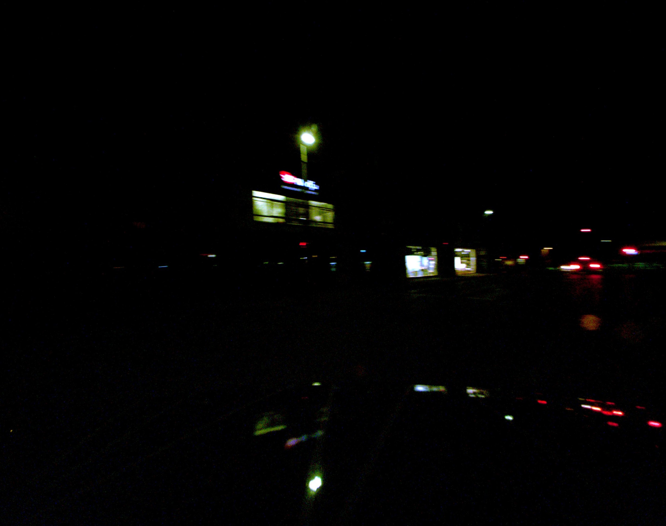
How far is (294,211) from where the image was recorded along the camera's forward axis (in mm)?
15695

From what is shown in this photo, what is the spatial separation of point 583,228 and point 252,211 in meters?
47.0

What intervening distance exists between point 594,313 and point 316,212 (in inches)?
564

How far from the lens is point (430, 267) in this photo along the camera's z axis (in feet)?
92.1

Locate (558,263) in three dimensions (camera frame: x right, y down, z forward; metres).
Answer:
(69.63, -0.62, 72.44)

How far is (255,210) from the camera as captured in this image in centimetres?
1399

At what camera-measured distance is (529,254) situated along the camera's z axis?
5433 cm

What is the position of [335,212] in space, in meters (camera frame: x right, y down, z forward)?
(0.10, -3.99, 17.74)

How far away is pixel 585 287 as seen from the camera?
13.9m

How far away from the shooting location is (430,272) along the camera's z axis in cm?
2743

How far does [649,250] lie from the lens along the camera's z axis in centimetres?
3991

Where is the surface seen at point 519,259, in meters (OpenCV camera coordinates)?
(44.53, -1.48, 56.30)

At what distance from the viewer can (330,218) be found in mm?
17357

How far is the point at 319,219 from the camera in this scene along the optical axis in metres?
17.0
